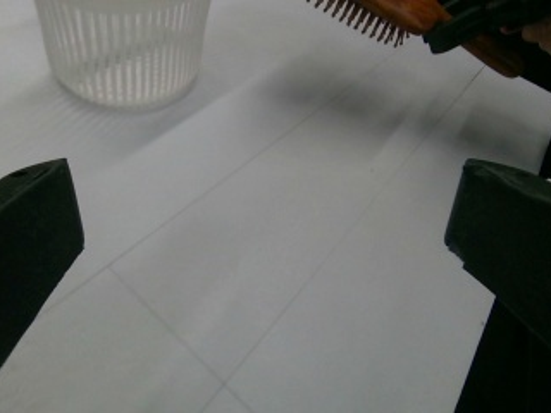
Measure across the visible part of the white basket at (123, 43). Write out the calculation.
Real span ≈ 11.5 cm
Opposite edges: (47, 54), (200, 54)
Span in pixels = 200 - 47 = 153 px
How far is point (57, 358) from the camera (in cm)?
18.2
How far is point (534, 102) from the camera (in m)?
0.47
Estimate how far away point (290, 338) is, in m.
0.21
